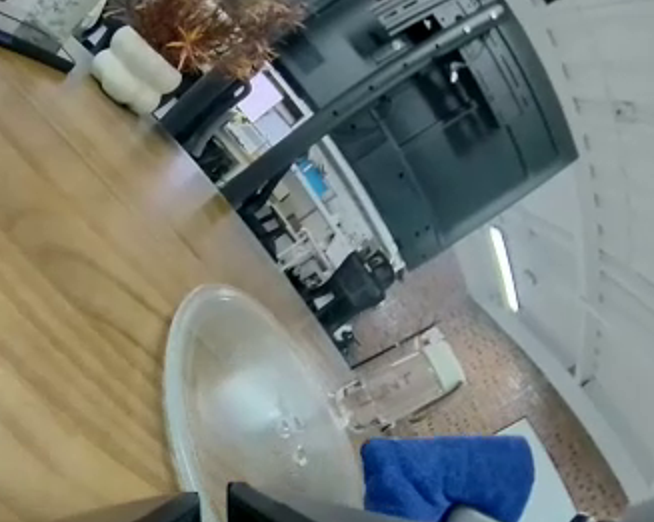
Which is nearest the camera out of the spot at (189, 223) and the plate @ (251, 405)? plate @ (251, 405)
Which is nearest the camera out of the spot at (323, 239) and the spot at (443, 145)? spot at (443, 145)
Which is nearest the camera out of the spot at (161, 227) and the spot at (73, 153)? spot at (73, 153)
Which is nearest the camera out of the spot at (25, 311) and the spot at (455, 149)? spot at (25, 311)
